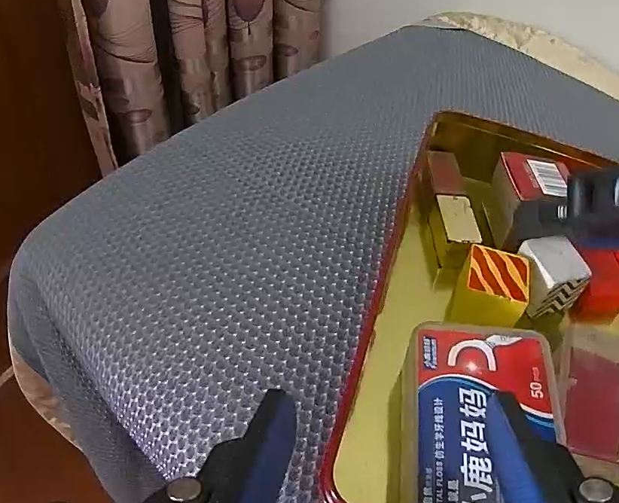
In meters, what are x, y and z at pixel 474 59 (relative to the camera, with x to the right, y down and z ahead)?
(0.179, -0.222, 0.471)

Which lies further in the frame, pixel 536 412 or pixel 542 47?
pixel 542 47

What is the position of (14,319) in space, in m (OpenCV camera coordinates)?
(-0.270, 0.056, 0.355)

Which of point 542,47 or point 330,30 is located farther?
point 330,30

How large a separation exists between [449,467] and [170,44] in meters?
0.686

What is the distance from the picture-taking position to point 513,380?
6.94 inches

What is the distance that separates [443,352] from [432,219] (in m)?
0.112

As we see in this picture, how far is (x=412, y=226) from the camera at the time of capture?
286mm

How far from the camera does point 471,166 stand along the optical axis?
0.302 metres

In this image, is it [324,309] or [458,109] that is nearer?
[324,309]

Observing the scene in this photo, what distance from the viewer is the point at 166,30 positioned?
2.055 ft

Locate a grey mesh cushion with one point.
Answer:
(217,269)

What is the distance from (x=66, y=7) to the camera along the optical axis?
508 mm

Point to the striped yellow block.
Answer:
[494, 276]

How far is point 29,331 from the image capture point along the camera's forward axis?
32.9 centimetres

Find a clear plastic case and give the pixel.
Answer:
(607, 397)

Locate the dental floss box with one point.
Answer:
(464, 427)

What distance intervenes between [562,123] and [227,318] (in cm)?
36.0

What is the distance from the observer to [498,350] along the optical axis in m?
0.187

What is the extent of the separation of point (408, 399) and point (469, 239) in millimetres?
111

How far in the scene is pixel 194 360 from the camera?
236 millimetres
